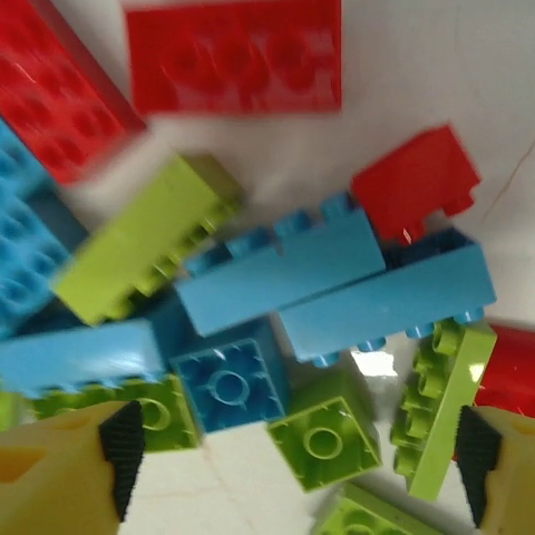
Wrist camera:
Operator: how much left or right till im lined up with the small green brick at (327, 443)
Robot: 1 cm to the right
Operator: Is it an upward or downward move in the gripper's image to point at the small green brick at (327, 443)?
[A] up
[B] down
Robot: [B]
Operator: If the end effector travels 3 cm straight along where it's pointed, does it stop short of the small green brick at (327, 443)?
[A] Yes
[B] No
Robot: [A]
